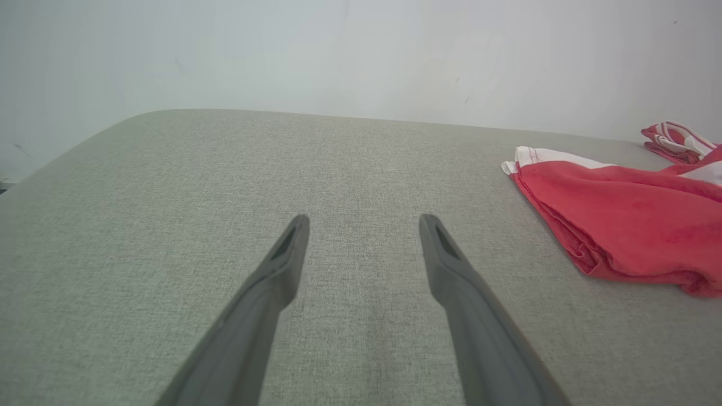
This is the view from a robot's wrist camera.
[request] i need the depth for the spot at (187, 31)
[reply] roughly 0.488 metres
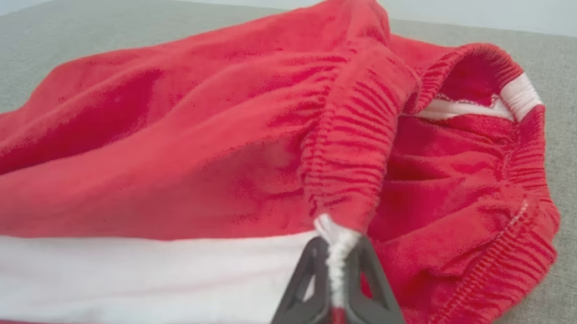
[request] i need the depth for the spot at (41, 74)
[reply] roughly 0.339 metres
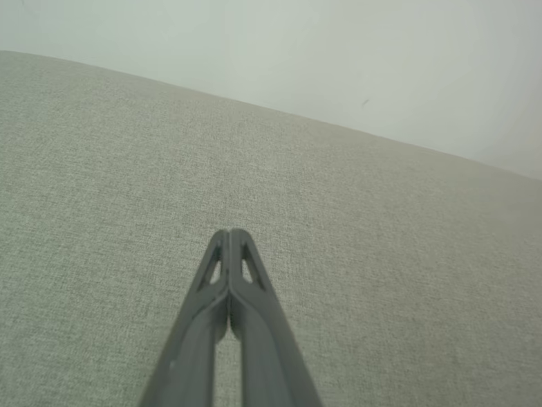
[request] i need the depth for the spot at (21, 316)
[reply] roughly 0.137 metres
